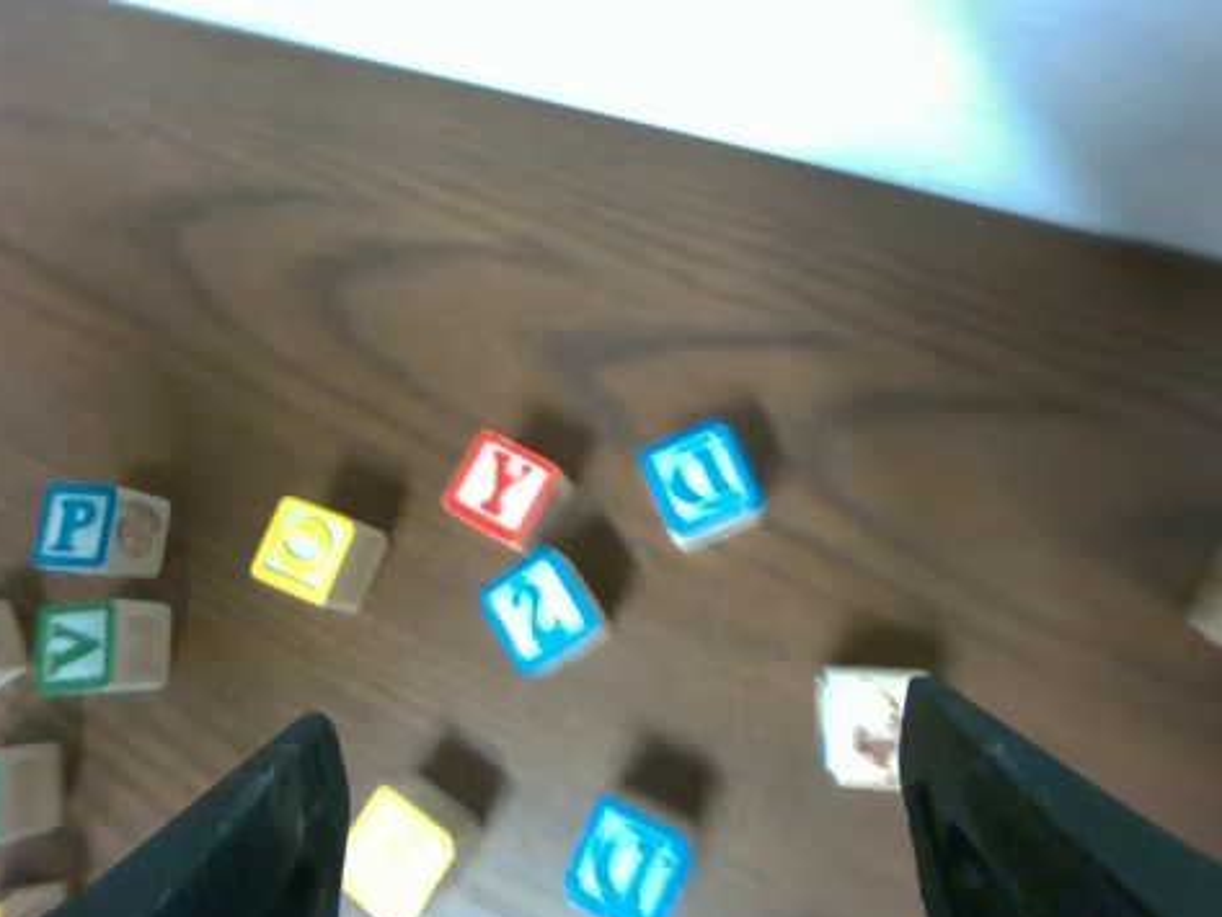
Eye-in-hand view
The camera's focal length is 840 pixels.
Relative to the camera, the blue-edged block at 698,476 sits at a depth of 26.6 centimeters.
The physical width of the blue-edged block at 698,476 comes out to 3.2 centimeters.
